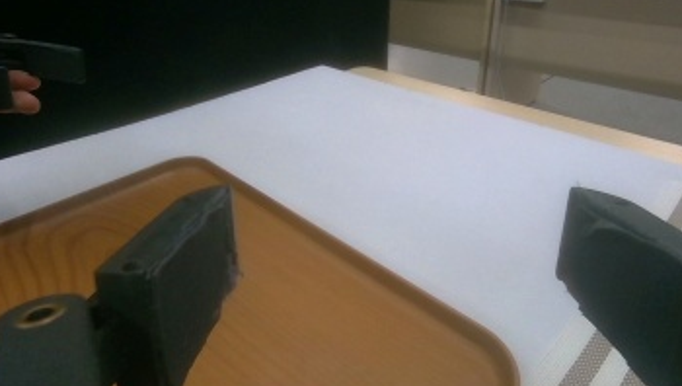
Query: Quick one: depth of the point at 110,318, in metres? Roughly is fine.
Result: 0.06
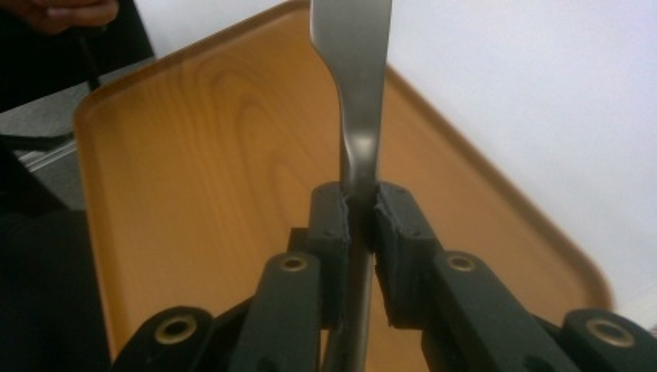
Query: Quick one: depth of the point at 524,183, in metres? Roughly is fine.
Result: 0.23
